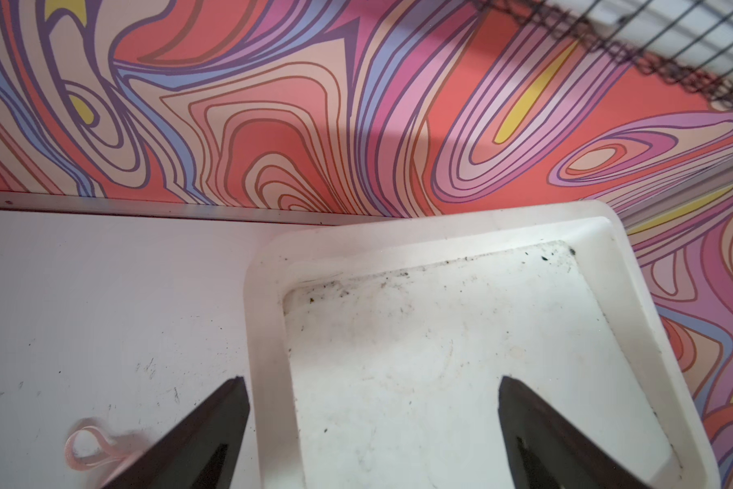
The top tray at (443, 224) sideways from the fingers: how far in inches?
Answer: 1.7 inches to the right.
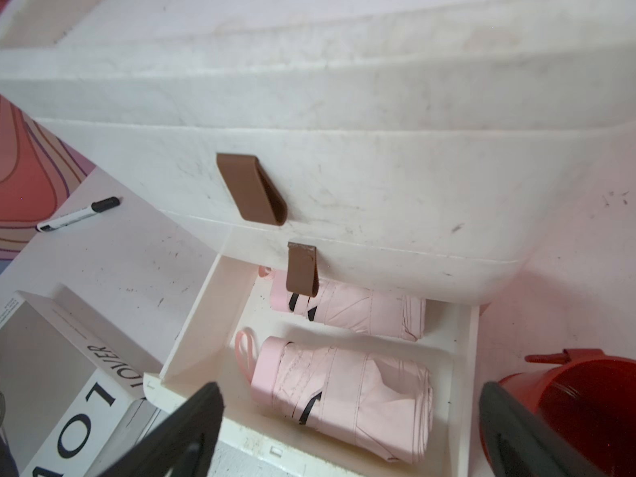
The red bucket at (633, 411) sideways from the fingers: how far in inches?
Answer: 6.9 inches to the right.
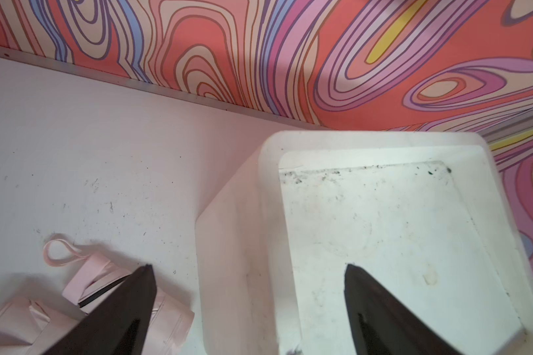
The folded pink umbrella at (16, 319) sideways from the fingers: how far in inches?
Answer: 9.8 inches to the left.
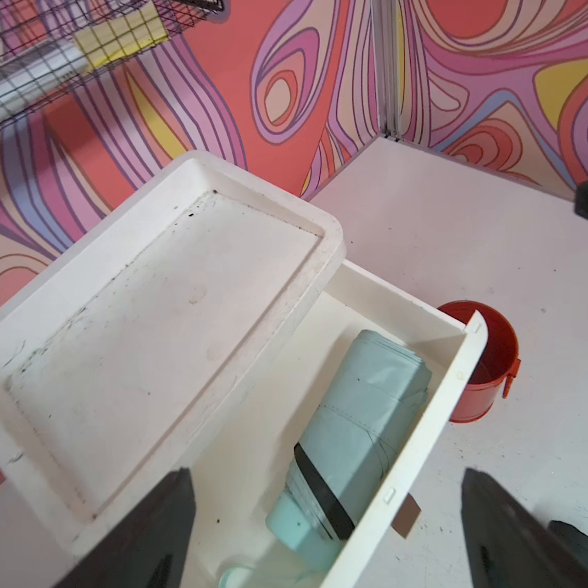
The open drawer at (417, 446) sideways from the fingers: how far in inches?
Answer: 2.3 inches to the right.
